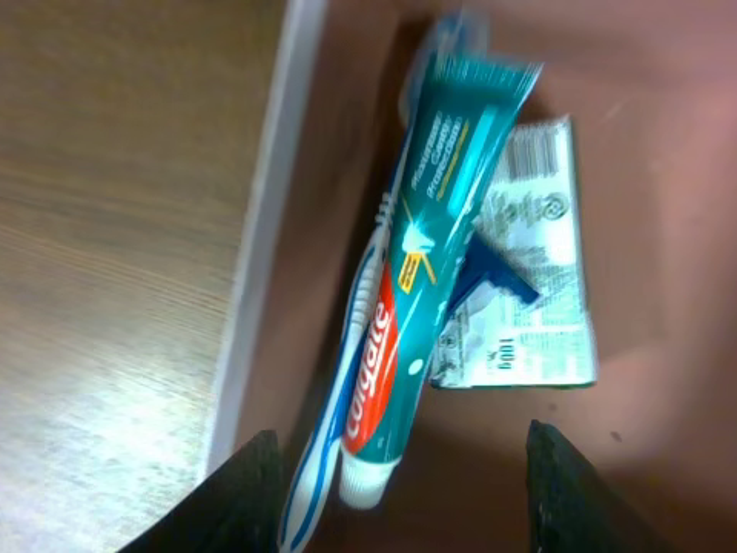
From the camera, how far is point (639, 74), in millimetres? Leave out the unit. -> 167
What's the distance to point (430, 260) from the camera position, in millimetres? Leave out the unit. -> 139
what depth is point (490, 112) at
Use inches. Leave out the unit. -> 4.8
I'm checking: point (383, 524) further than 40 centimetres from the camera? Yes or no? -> No.
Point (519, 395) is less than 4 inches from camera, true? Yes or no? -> No.
